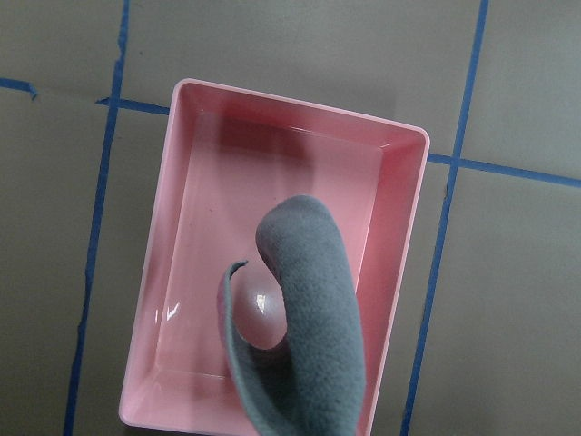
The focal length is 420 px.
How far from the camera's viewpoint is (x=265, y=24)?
1.567ft

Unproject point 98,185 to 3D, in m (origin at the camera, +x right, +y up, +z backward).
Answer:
(-0.217, 0.035, -0.471)

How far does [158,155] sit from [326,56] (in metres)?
0.225

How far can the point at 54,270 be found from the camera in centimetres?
47.3

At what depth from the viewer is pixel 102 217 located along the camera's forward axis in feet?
1.556

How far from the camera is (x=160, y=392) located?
0.449 metres

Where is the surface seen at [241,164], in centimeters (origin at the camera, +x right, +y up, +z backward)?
(-5.7, 6.0, -48.4)

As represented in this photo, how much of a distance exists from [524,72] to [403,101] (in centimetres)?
15.9

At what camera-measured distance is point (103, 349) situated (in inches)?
19.09

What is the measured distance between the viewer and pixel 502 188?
52.6cm

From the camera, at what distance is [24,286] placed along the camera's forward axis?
47.0 cm

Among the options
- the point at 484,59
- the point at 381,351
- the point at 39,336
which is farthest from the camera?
the point at 484,59

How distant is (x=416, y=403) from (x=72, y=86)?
1.828 ft

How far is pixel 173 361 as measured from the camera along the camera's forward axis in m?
0.492

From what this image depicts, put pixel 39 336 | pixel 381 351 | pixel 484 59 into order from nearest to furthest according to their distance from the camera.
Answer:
pixel 381 351
pixel 39 336
pixel 484 59

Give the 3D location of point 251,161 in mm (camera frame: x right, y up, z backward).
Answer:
(-47, 64, -485)

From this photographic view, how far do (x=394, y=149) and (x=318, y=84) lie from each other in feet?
0.384

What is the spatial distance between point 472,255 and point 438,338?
113 millimetres

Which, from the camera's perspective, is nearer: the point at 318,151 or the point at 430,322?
the point at 318,151

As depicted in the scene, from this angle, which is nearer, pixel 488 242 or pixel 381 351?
pixel 381 351

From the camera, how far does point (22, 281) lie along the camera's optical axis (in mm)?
470

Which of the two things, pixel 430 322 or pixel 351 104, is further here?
pixel 430 322

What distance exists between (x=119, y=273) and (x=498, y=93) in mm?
503
